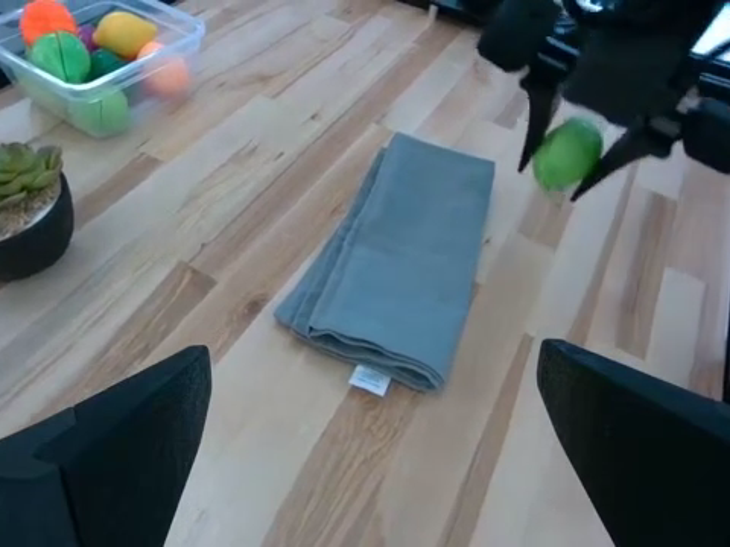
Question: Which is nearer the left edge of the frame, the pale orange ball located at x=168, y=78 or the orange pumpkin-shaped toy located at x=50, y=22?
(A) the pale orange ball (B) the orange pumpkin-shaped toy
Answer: B

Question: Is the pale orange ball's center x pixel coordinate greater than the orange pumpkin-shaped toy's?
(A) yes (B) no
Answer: A

